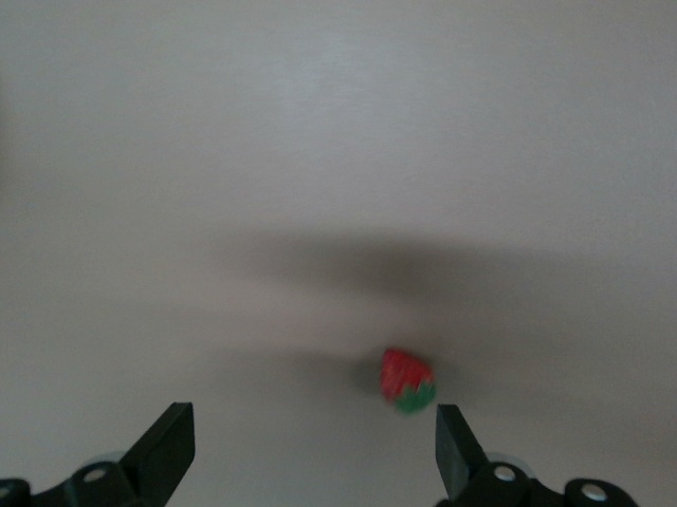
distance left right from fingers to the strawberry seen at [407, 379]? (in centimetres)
Roughly 4.8 cm right for the strawberry seen at [407, 379].
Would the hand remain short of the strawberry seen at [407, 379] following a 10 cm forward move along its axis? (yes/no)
No.
